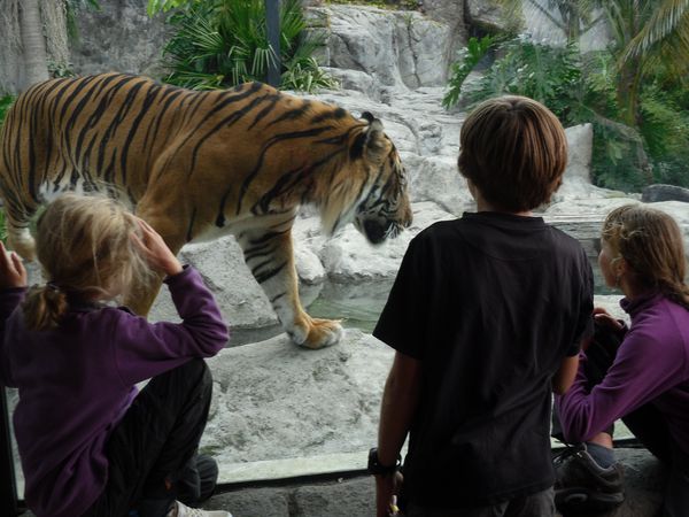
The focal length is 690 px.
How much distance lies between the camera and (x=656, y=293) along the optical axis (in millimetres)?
1306

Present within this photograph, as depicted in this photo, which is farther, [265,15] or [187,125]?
[187,125]

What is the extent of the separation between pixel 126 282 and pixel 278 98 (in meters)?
0.99

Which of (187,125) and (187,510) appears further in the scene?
(187,125)

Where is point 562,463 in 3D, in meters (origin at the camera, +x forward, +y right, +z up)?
(1.44, 0.45, -0.43)

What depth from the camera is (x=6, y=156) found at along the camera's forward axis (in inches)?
86.0

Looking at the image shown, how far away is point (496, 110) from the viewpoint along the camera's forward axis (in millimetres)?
967

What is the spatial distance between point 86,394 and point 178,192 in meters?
0.97

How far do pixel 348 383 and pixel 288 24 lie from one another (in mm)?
1052

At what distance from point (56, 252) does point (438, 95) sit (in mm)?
1874

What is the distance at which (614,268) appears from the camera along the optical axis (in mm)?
1369

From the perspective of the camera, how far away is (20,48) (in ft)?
4.51

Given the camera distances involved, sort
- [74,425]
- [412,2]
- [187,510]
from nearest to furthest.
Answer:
1. [74,425]
2. [187,510]
3. [412,2]

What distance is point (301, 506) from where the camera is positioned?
4.90ft

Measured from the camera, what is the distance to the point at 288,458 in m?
1.66

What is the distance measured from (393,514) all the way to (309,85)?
130cm

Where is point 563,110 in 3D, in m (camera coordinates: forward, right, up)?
(2.10, 0.66, 0.45)

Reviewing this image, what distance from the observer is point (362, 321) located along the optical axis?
246 cm

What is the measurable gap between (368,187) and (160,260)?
3.72ft

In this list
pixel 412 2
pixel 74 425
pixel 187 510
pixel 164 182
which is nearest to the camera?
pixel 74 425

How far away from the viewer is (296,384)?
6.91ft

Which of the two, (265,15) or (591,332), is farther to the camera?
(265,15)

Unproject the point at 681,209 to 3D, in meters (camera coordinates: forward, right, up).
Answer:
(2.16, 1.05, 0.15)
